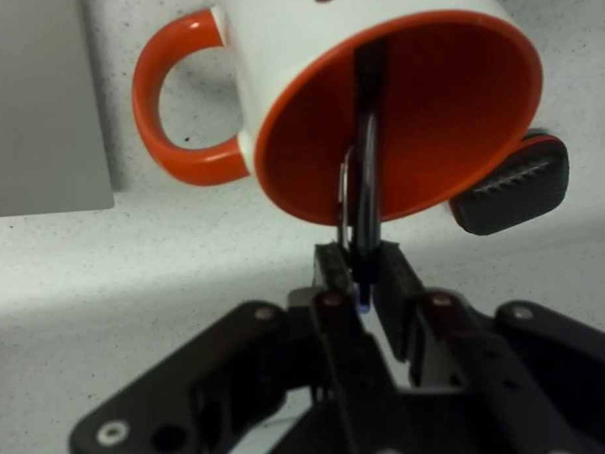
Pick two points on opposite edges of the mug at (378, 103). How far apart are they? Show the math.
True size ≈ 12.7 cm
Edge pixels: (133, 103), (538, 103)
Size in pixels = 538 - 133 = 405 px
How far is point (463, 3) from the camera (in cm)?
11.4
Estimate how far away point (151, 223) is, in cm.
30.6
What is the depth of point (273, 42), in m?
0.134
